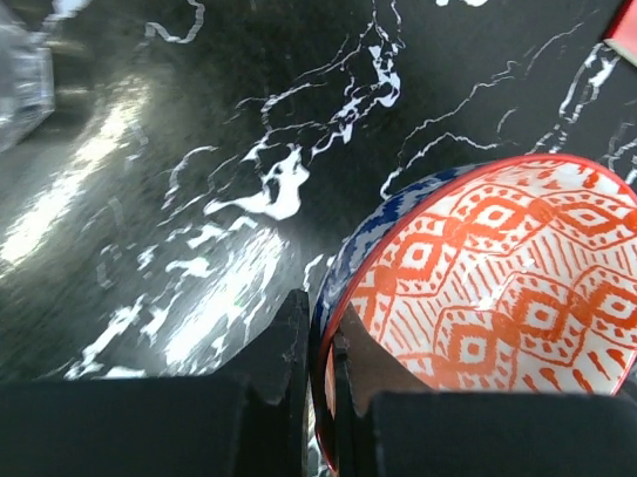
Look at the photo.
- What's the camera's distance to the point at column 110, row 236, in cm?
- Roughly 23.4 cm.
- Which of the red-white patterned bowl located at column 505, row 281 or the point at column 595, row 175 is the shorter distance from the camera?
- The point at column 595, row 175.
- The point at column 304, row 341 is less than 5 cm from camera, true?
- No.
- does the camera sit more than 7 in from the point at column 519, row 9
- Yes.
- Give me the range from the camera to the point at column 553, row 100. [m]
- Roughly 0.259 m.
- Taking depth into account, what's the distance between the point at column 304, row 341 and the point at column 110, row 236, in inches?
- Roughly 6.5 in.
